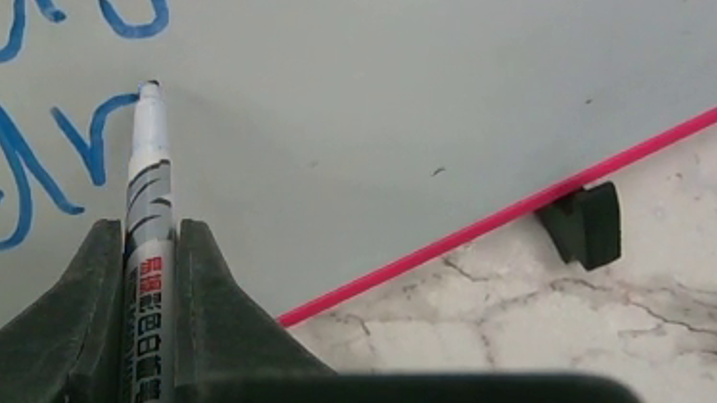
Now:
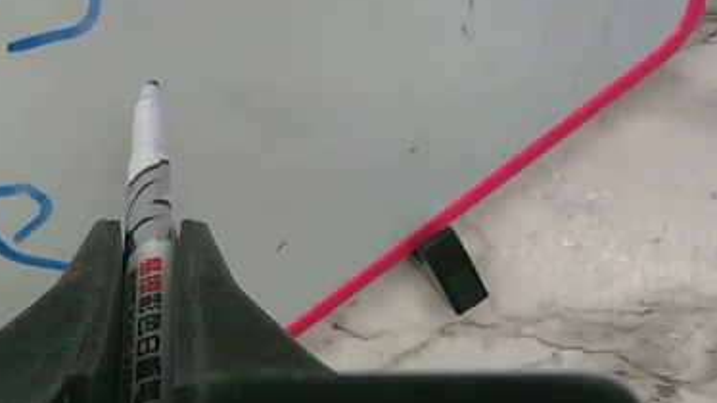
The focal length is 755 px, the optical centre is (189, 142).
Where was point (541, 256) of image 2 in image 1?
[662, 231]
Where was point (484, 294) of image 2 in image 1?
[617, 254]
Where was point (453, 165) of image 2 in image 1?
[617, 125]
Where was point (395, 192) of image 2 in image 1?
[559, 140]
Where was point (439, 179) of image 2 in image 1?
[600, 136]
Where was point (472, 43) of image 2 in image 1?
[684, 5]
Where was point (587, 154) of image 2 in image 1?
out of view
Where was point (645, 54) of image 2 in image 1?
out of view
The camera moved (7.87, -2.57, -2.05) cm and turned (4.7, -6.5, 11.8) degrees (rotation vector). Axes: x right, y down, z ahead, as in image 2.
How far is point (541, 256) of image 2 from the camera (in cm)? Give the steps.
In image 1: (662, 231)
Lens distortion: small
With the camera's turn undone = (662, 231) rotated by (-4.7, 6.5, -11.8) degrees = (811, 187)
Parallax in x = 811 - 541 = 270 px
Pixels from centre = 811 - 189 = 622 px
Depth = (focal length * move right - pixels from centre * move ahead) / parallax = (755 * 7.87 - 622 * (-2.05)) / 270 = (5941.85 - (-1275.1)) / 270 = 7216.95 / 270 = 26.7 cm
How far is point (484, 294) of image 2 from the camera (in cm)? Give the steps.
In image 1: (617, 254)
Lens distortion: small
With the camera's turn undone = (617, 254) rotated by (-4.7, 6.5, -11.8) degrees = (766, 221)
Parallax in x = 766 - 484 = 282 px
Pixels from centre = 766 - 189 = 577 px
Depth = (focal length * move right - pixels from centre * move ahead) / parallax = (755 * 7.87 - 577 * (-2.05)) / 282 = (5941.85 - (-1182.85)) / 282 = 7124.7 / 282 = 25.3 cm
